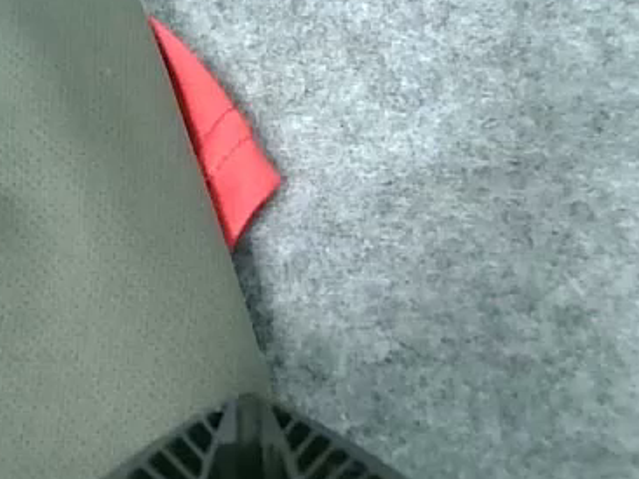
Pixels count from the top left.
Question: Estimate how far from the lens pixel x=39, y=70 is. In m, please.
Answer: 0.158 metres

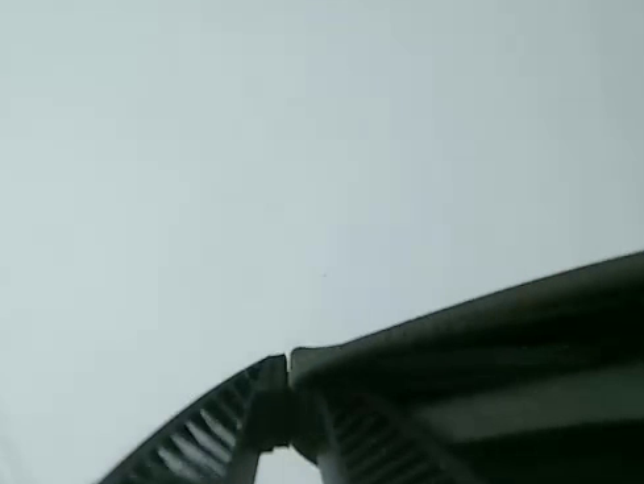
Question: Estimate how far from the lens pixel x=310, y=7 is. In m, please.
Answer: 0.319 metres

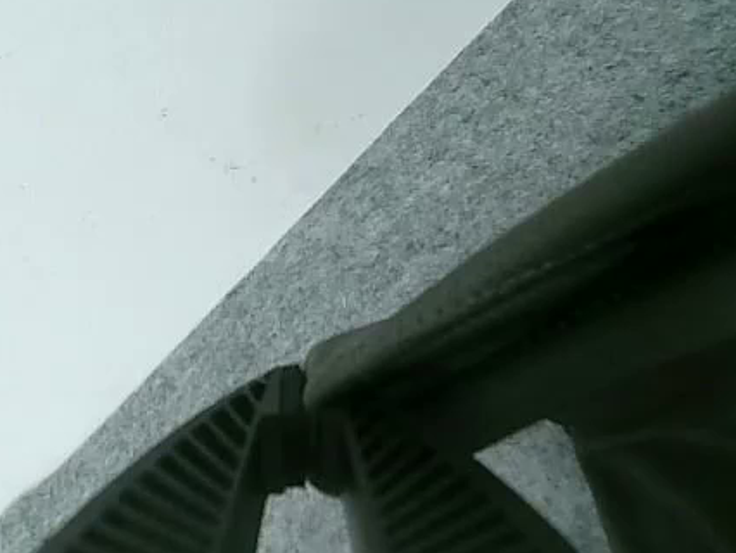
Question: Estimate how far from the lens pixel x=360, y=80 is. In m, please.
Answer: 0.277 metres

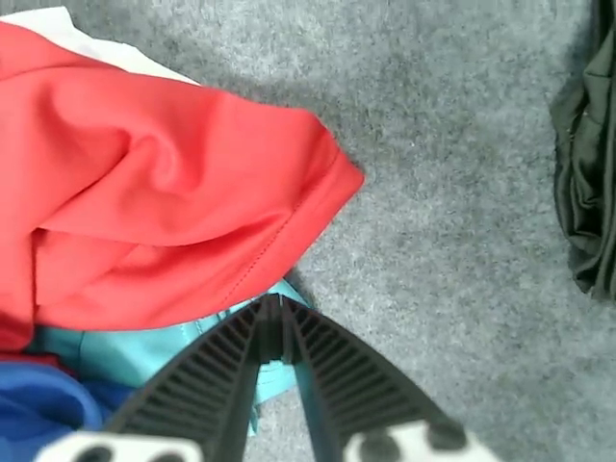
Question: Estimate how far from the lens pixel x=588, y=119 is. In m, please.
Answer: 0.178 metres

